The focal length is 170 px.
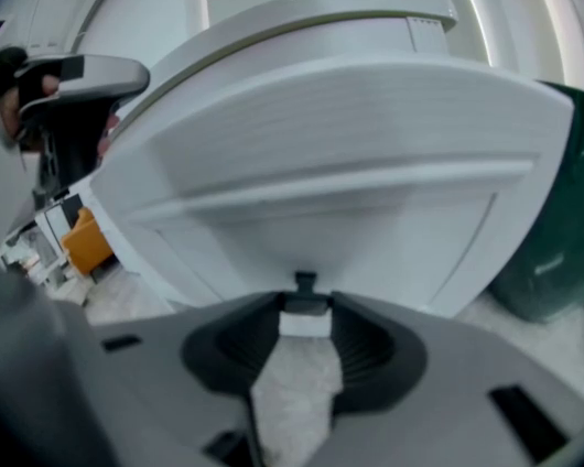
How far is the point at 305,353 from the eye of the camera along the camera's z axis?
566 mm

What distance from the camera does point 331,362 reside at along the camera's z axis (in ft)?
1.686

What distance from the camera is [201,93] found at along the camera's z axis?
0.613 ft

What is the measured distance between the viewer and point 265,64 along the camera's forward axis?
153mm

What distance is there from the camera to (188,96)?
0.191 metres

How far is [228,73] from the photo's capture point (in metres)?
0.165
